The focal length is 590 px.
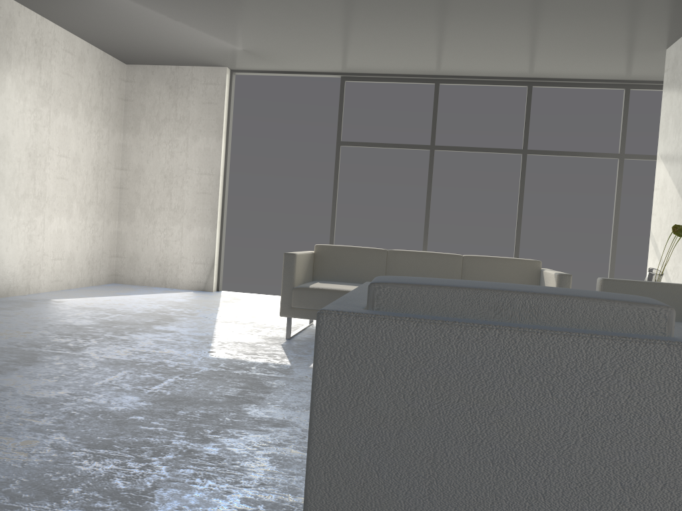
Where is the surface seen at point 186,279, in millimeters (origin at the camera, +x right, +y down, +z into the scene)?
(-1743, 266, 6649)

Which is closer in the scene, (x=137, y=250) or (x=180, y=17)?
(x=180, y=17)

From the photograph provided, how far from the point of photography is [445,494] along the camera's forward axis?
1.09 metres

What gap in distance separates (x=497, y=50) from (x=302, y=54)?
189 cm

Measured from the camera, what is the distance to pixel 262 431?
2.16 metres

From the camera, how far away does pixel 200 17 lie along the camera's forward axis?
5023mm

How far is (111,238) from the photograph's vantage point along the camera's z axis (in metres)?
6.67

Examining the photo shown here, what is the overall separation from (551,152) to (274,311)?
331 centimetres

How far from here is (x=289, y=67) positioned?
20.9 feet

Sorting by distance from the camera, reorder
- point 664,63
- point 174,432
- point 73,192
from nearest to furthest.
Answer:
1. point 174,432
2. point 664,63
3. point 73,192

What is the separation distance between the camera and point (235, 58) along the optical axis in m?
6.18

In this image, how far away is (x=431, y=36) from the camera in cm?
510

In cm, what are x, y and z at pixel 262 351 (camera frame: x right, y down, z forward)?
(-48, 58, 357)

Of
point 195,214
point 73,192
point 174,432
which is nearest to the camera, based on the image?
point 174,432

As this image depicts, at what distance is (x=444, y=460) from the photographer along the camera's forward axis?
1089mm

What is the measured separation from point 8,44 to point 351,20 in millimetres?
2852

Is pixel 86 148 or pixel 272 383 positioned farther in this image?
pixel 86 148

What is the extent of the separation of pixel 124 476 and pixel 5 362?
1562mm

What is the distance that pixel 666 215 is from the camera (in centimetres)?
474

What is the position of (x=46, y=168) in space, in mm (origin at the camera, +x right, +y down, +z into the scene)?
(-2736, -807, 5482)

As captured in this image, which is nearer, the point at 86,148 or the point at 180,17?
the point at 180,17

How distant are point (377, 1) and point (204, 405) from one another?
10.9 ft

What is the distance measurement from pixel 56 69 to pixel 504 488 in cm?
576
